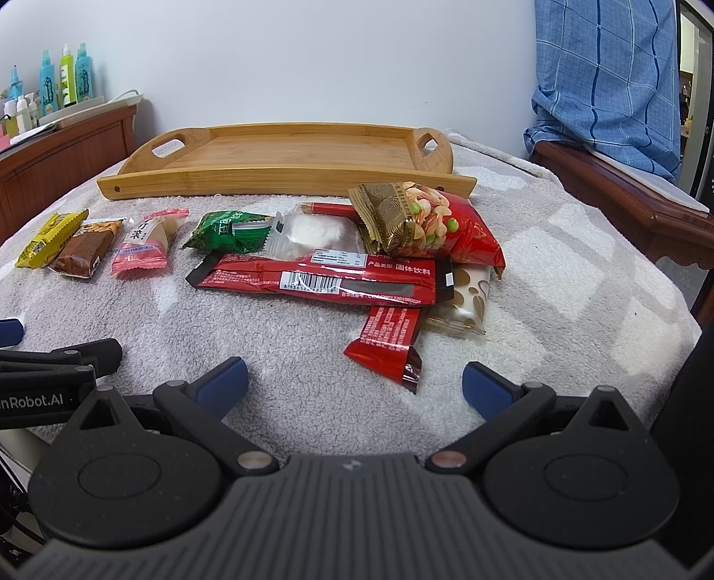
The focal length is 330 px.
Give me the range from the camera to pixel (323,41). (Unit: mm) Roughly is fine. Format: JSON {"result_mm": 583}
What is the depth value of the brown packet at (87,252)? (Unit: mm) Roughly is fine. Format: JSON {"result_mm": 187}
Tell me the distance from the viewpoint to the pink candy packet. (Unit: mm) Roughly is fine. Format: JSON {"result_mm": 193}
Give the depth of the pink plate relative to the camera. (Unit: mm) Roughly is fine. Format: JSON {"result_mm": null}
Compute the depth of pixel (481,10) in camera coordinates. (Unit: mm) Roughly is fine. Format: JSON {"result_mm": 507}
Tell me how far into the scene the long red packet at (321,277) sits, measured from the camera. (Unit: mm) Roughly is fine. Format: JSON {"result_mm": 172}
